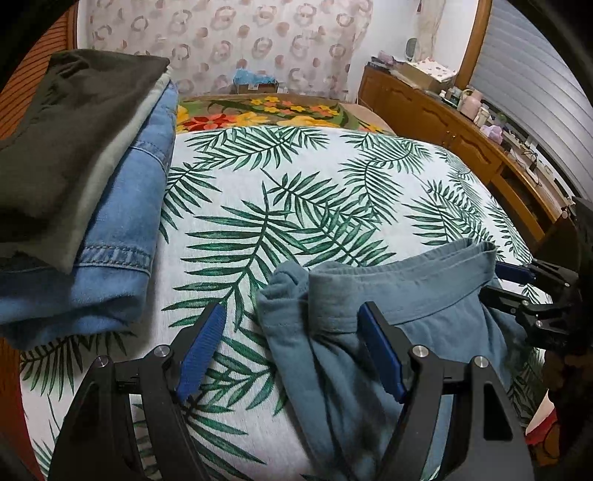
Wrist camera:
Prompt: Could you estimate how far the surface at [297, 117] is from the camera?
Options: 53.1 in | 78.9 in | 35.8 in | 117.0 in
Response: 35.8 in

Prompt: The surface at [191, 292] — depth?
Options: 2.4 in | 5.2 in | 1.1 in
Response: 5.2 in

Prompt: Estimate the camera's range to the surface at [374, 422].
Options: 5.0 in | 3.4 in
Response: 3.4 in

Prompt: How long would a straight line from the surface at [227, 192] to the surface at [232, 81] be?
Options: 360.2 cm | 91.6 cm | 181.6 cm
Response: 181.6 cm

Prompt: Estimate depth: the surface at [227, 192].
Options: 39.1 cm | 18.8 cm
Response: 18.8 cm

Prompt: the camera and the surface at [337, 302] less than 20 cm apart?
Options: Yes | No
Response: Yes

